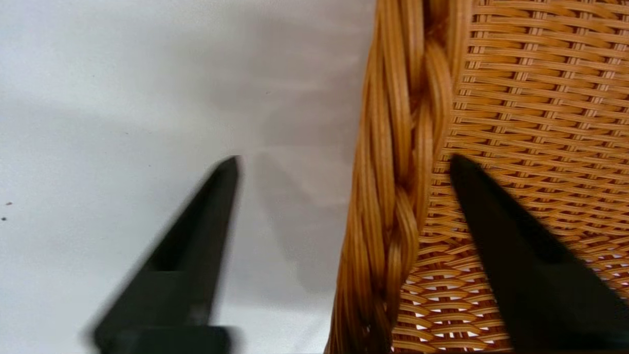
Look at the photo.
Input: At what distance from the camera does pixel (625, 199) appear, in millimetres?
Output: approx. 179 mm
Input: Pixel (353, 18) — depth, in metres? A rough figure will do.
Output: approx. 0.12 m
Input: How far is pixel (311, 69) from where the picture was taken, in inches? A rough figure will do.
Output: approx. 5 in
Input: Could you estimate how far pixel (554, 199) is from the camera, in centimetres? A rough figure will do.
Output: approx. 17 cm
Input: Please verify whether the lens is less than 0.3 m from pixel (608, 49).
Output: yes
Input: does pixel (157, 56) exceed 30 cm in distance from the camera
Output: no
